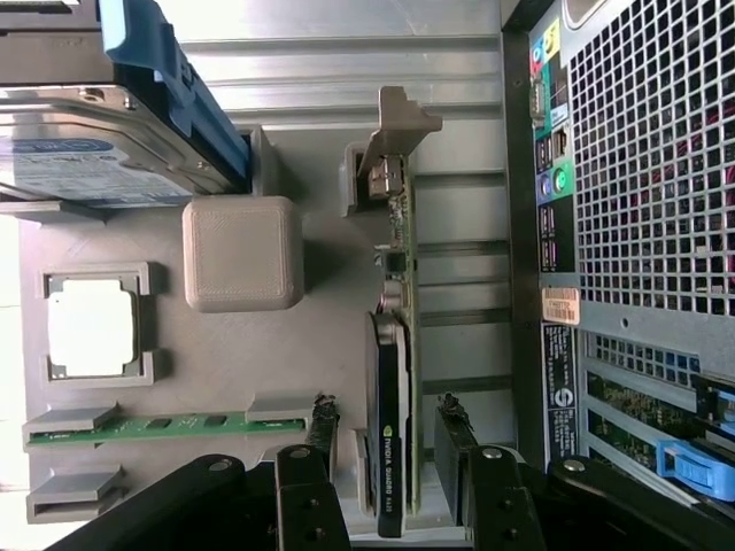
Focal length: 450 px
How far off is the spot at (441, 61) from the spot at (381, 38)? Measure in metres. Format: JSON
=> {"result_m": 0.037}
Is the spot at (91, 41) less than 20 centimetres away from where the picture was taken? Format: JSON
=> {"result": true}
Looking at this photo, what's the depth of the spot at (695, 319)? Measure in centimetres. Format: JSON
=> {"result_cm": 13.9}
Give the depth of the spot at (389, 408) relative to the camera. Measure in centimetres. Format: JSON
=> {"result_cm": 17.9}
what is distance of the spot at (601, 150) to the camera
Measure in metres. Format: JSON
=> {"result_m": 0.186}
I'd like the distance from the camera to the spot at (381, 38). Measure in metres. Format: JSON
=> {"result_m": 0.258}
